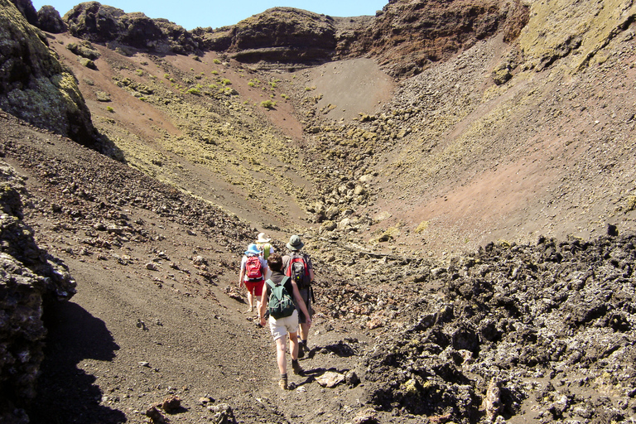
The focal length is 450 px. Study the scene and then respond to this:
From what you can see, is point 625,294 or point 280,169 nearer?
point 625,294

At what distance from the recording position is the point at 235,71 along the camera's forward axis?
44.5 meters

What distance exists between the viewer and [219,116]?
34406 mm

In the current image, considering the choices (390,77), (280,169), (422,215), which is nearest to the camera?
(422,215)

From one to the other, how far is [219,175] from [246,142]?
25.2 feet

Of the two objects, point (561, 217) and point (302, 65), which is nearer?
point (561, 217)

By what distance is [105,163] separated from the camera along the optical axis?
44.4 feet

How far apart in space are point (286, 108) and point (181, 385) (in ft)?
123

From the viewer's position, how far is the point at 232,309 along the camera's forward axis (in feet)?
26.8

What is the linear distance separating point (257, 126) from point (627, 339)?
105ft

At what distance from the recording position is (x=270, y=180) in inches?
1081

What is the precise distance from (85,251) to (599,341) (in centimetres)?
756

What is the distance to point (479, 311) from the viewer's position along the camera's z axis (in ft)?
26.4

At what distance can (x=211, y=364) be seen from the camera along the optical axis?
5531 millimetres

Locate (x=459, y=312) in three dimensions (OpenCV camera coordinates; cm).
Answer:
(257, 183, 817)

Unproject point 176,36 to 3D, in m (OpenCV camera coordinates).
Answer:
(-14.19, -17.60, 45.09)

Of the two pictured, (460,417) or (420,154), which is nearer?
(460,417)

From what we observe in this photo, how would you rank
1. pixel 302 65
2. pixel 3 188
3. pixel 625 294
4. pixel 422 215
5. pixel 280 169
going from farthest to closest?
pixel 302 65 → pixel 280 169 → pixel 422 215 → pixel 625 294 → pixel 3 188

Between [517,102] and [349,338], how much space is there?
62.0 feet

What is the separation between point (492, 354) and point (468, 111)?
22.2 metres

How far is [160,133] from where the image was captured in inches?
1099

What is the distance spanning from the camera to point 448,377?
5598 mm

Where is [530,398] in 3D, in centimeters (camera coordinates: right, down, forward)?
(246, 216, 520)
